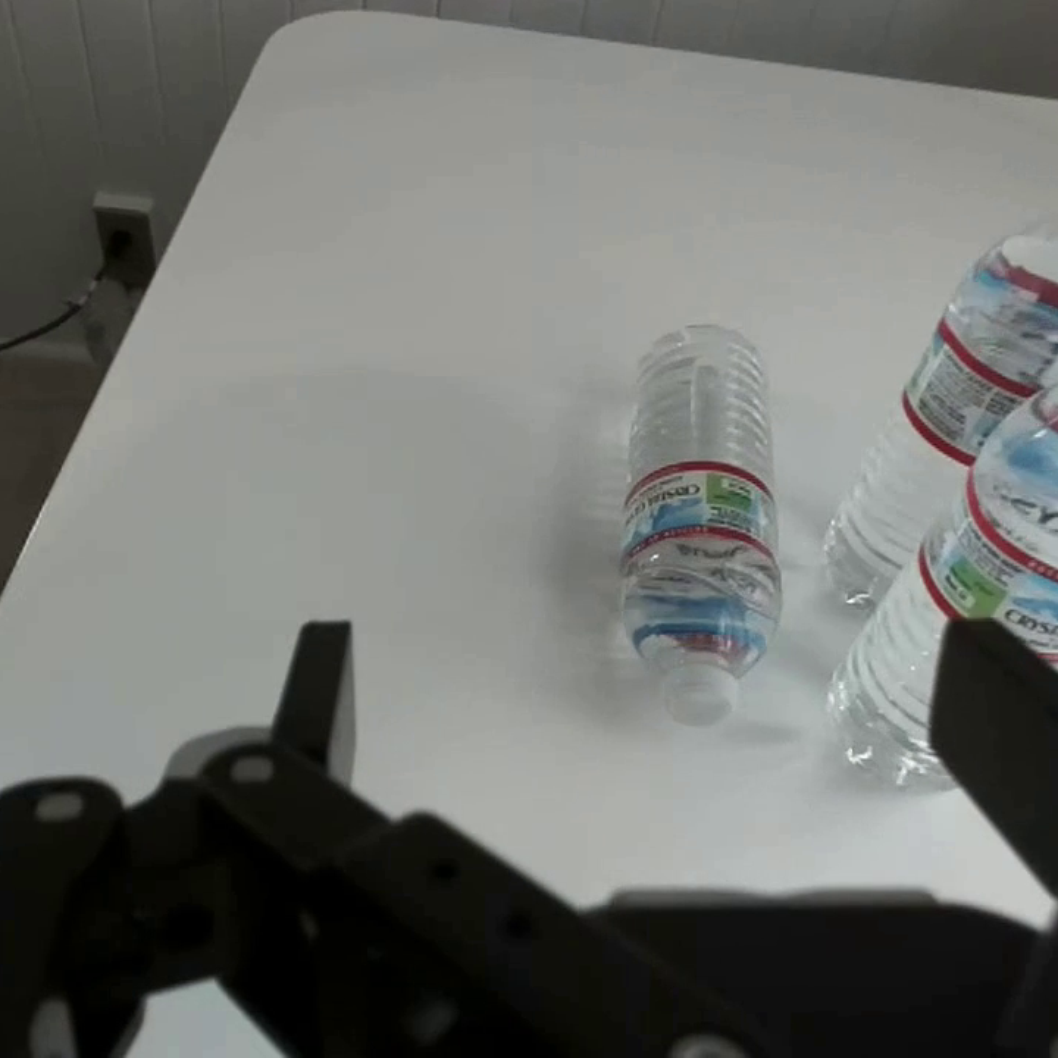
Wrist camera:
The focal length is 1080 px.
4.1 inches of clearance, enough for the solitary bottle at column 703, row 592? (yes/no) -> Yes.
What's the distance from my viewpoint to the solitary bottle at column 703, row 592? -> 15.9 inches.
